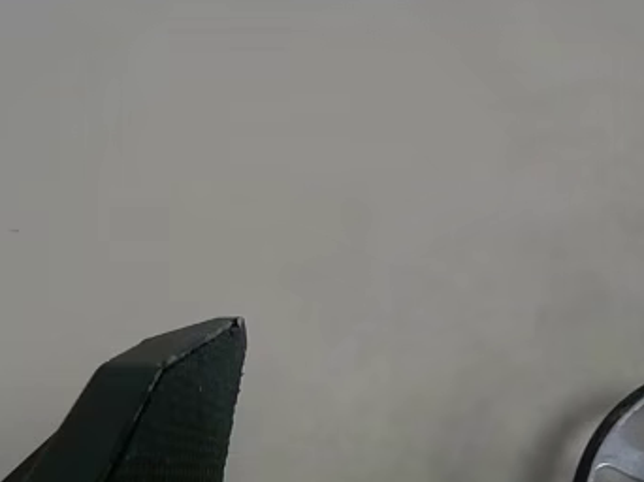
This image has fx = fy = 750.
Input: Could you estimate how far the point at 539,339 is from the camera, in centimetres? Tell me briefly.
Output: The point at 539,339 sits 19.0 cm from the camera.
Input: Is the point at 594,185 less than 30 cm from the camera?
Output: yes
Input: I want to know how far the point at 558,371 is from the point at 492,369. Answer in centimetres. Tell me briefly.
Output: The point at 492,369 lies at a distance from the point at 558,371 of about 1.7 cm.
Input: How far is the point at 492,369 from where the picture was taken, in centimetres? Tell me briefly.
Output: Seen from the camera, the point at 492,369 lies at a depth of 18.2 cm.
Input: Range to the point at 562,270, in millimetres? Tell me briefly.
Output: Seen from the camera, the point at 562,270 lies at a depth of 211 mm.
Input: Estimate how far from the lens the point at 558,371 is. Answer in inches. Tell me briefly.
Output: Along the camera's viewing axis, the point at 558,371 is 7.2 in out.
